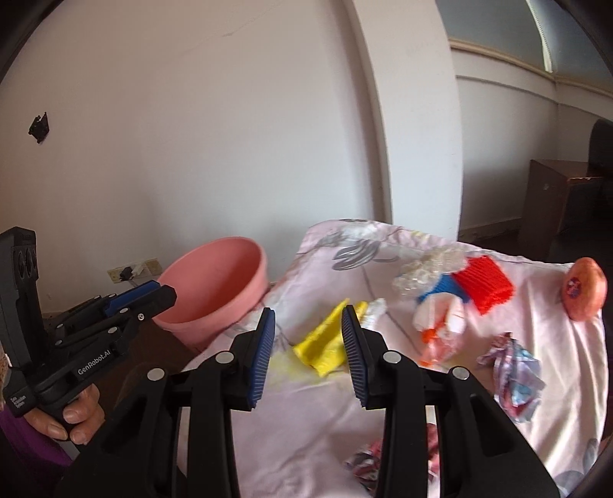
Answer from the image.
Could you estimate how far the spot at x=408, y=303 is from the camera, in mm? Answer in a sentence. In this image, the depth of the spot at x=408, y=303 is roughly 271 mm.
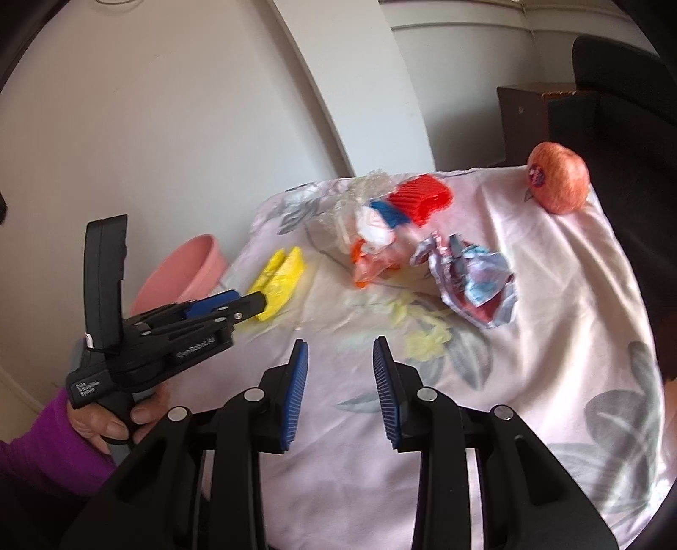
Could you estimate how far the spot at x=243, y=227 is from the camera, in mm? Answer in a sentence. In this image, the depth of the spot at x=243, y=227 is roughly 869 mm.
